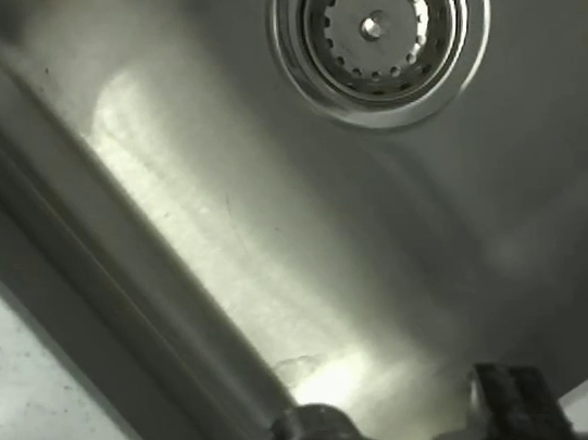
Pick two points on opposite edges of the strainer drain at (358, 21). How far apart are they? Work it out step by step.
Actual size ≈ 8.4 cm
Edge pixels: (301, 21), (457, 21)
Size in the image = 457 − 301 = 156 px
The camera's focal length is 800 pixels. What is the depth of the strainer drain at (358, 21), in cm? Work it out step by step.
Distance = focal length × actual size / size in the image = 800 × 8.4 / 156 = 43.1 cm
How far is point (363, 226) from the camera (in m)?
0.446
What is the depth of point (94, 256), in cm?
39.9
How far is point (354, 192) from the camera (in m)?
0.442
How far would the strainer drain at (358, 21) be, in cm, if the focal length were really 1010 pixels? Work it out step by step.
Distance = focal length × actual size / size in the image = 1010 × 8.4 / 156 = 54.4 cm
